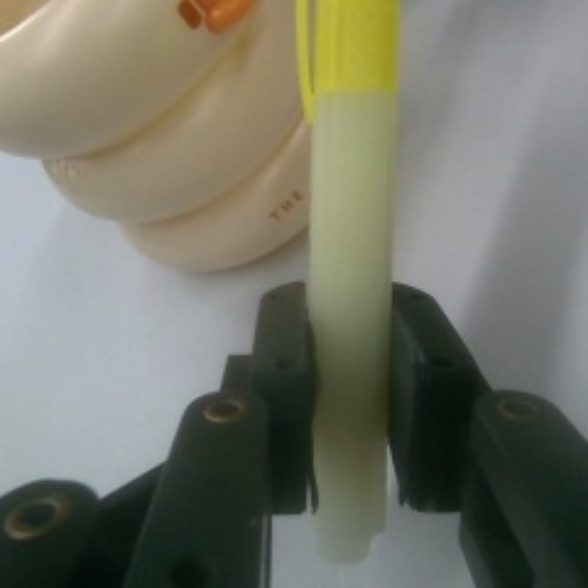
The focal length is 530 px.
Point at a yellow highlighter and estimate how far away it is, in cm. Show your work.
Pixel: (351, 89)
Edge pixels: (309, 281), (390, 281)
Apparent size = 390 - 309 = 81 px
True size ≈ 1.3 cm
Distance from the camera = focal length × true size / apparent size = 530 × 1.3 / 81 = 8.5 cm
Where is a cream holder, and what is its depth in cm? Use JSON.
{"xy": [148, 104], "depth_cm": 12.7}
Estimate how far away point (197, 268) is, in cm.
18.5
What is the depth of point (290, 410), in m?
0.08
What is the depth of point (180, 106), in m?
0.13
